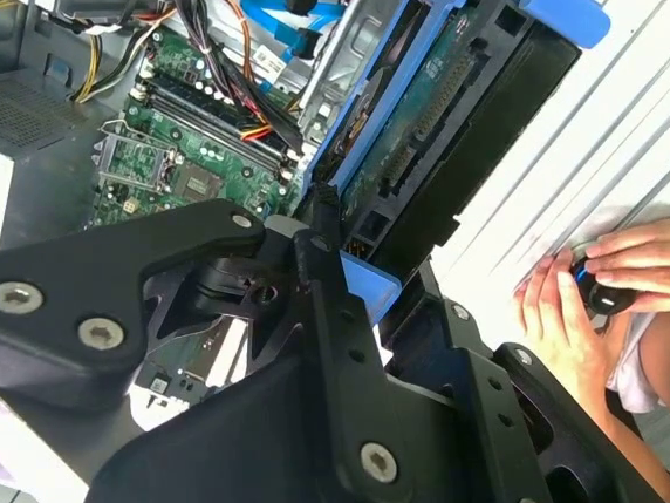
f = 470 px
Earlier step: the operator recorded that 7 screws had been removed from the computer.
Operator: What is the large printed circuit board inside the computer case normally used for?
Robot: It is normally used to connect the computer's components so that they can communicate with one another.
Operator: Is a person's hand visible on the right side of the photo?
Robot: Yes, a person's hands are visible on the right side.
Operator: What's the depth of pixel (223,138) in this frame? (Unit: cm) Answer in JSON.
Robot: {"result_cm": 43.6}
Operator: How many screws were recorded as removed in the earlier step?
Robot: 7 screws
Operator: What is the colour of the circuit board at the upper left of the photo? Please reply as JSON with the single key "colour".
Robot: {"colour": "green"}
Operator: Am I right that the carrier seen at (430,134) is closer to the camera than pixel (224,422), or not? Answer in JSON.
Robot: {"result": false}
